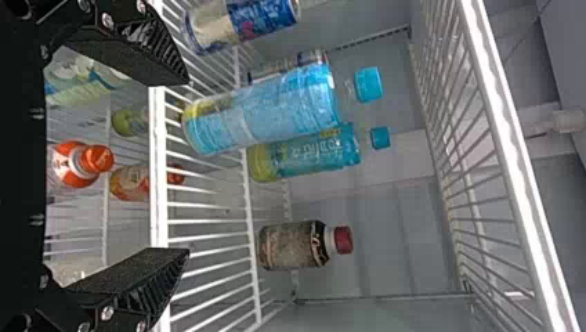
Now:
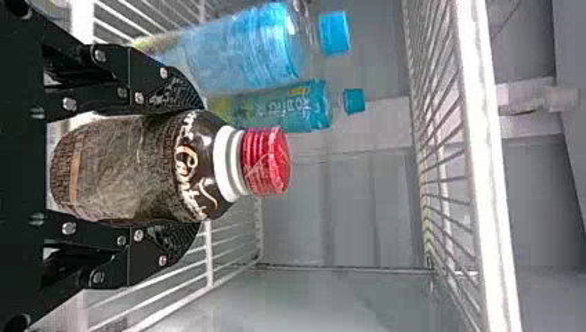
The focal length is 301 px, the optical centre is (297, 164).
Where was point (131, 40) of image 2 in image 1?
[191, 103]
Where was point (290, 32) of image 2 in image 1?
[331, 86]
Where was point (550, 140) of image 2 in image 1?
[563, 159]
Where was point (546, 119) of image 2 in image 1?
[559, 140]
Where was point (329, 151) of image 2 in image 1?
[357, 185]
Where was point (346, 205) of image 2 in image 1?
[376, 235]
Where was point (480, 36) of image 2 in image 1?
[499, 83]
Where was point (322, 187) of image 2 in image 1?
[351, 220]
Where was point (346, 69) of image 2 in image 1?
[363, 109]
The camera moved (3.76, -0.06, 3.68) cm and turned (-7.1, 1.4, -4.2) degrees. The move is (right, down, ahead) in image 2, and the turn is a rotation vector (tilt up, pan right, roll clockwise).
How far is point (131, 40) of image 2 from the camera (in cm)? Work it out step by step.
Match in image 1: (191, 103)
Lens distortion: small
With the camera's turn undone = (191, 103) rotated by (7.1, -1.4, 4.2) degrees = (185, 54)
Shift in x = 185 - 131 = 54 px
Pixels from centre = 185 - 297 = -112 px
Depth = (focal length × move right - pixels from centre × move ahead) / shift = (301 × 3.76 - (-112) × 3.68) / 54 = (1131.76 - (-412.16)) / 54 = 1543.92 / 54 = 28.6 cm
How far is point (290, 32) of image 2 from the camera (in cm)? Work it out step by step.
Match in image 1: (331, 86)
Lens distortion: small
With the camera's turn undone = (331, 86) rotated by (7.1, -1.4, 4.2) degrees = (332, 48)
Shift in x = 332 - 290 = 42 px
Pixels from centre = 332 - 297 = 35 px
Depth = (focal length × move right - pixels from centre × move ahead) / shift = (301 × 3.76 - 35 × 3.68) / 42 = (1131.76 - 128.8) / 42 = 1002.96 / 42 = 23.9 cm
